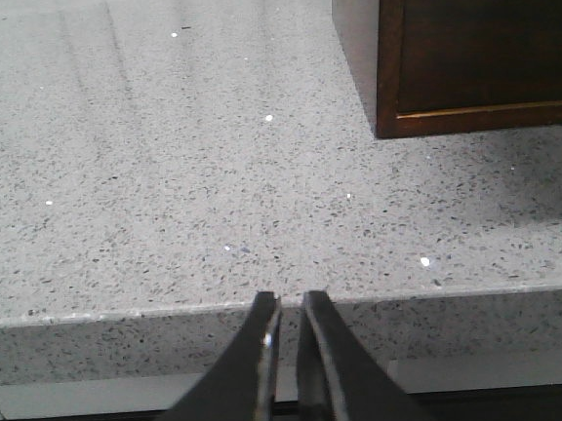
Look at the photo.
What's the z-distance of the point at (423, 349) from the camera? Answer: 0.195 m.
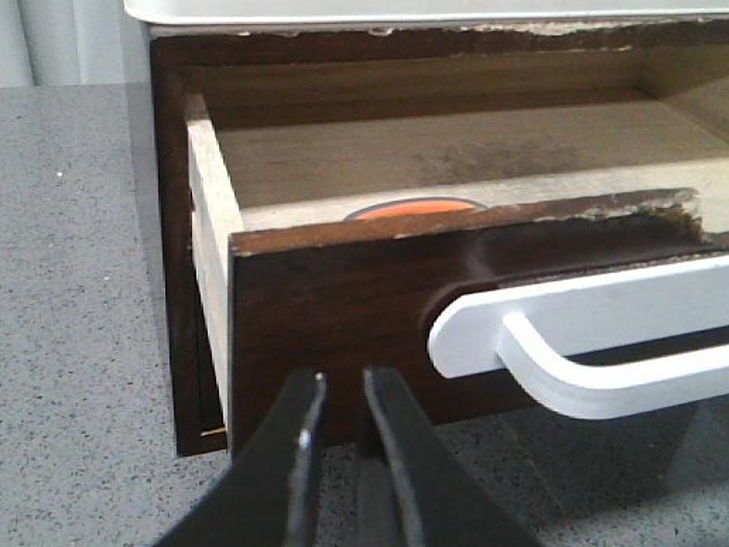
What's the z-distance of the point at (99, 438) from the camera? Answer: 0.354 m.
